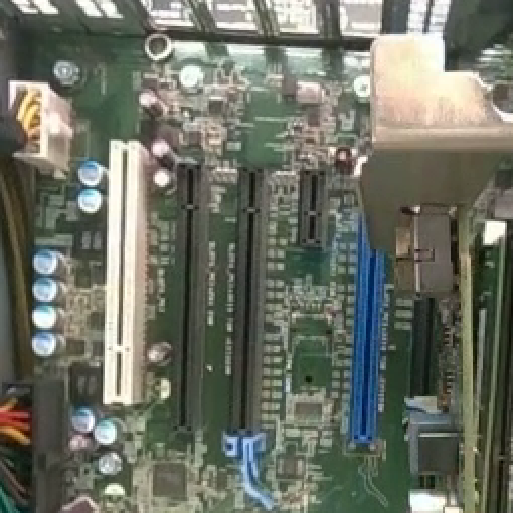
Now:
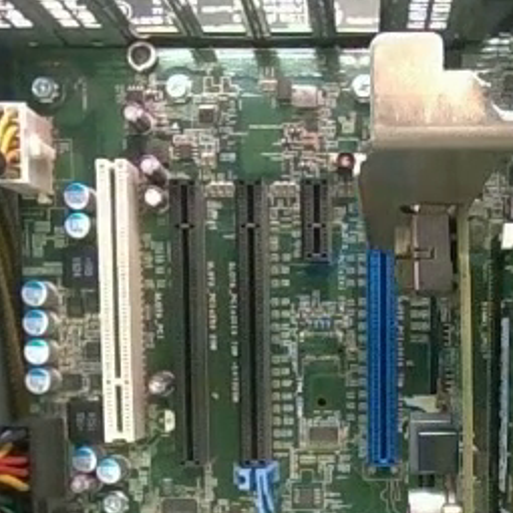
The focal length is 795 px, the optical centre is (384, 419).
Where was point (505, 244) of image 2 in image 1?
[487, 241]
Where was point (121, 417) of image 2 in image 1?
[120, 382]
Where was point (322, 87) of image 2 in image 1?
[326, 86]
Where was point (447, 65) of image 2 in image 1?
[447, 68]
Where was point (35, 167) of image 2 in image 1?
[53, 145]
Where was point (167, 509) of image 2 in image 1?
[158, 472]
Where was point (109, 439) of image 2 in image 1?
[107, 402]
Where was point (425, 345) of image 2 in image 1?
[408, 332]
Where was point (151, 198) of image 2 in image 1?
[160, 179]
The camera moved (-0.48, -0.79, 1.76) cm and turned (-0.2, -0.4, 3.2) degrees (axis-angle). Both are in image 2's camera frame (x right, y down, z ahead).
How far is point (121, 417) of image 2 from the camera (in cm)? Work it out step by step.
In image 1: (120, 382)
Lens distortion: small
Corrected for the turn = (120, 382) rotated by (0.2, 0.4, -3.2) degrees = (124, 394)
Disparity in y = 394 - 417 = -23 px
Pixels from centre = 394 - 419 = -25 px
Depth = (focal length * move down - pixels from centre * move ahead) / disparity = (795 * (-0.79) - (-25) * 1.76) / (-23) = (-628.05 - (-44)) / (-23) = -584.05 / (-23) = 25.4 cm
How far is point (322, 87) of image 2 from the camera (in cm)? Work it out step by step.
In image 1: (326, 86)
Lens distortion: small
Corrected for the turn = (326, 86) rotated by (0.2, 0.4, -3.2) degrees = (313, 87)
Disparity in x = 313 - 322 = -9 px, too small to triangulate
Estimated depth ~ 25.0 cm
